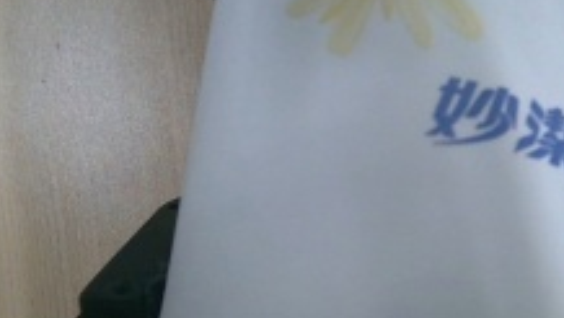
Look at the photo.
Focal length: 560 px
> Distance from camera to the surface at (303, 316): does it exceed 7 centimetres? Write 1 for yes and 0 for no.
0
> In this picture, how far from the camera is the surface at (187, 58), in centimetres?
Roughly 17.6 centimetres from the viewpoint.
> What is the depth value of the surface at (107, 210), in centimetres?
About 17.4 centimetres.
